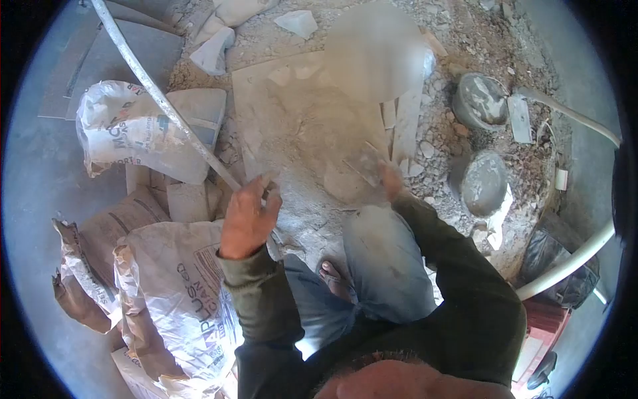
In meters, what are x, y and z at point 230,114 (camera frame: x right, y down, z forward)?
(-0.320, -0.307, 0.683)

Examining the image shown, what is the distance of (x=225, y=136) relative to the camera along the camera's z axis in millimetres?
715

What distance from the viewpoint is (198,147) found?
1.734ft

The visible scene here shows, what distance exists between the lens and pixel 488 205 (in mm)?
533

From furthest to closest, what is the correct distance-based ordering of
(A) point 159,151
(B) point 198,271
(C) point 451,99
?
(C) point 451,99 → (A) point 159,151 → (B) point 198,271

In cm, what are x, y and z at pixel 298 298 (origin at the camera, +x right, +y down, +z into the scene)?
(-3.4, 19.8, 35.7)

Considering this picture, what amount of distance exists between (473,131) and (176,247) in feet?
3.391

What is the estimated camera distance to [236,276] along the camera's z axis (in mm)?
238

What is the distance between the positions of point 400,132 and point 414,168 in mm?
139

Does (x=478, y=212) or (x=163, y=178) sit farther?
(x=163, y=178)

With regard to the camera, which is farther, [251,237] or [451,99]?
[451,99]

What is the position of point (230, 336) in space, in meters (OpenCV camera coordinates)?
(-0.171, 0.284, 0.312)

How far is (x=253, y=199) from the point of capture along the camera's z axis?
0.258 metres

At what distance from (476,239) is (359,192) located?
1.873 ft

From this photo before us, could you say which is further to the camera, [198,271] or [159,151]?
[159,151]

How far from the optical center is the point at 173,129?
48.8 centimetres

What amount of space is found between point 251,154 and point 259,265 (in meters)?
0.518

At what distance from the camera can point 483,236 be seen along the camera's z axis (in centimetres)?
64.2

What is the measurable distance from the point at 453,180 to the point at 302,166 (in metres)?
0.565

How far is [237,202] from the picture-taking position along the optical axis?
0.257m

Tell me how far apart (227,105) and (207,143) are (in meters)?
0.210

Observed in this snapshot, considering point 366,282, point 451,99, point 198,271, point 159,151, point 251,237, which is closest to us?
point 251,237

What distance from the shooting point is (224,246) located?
239mm
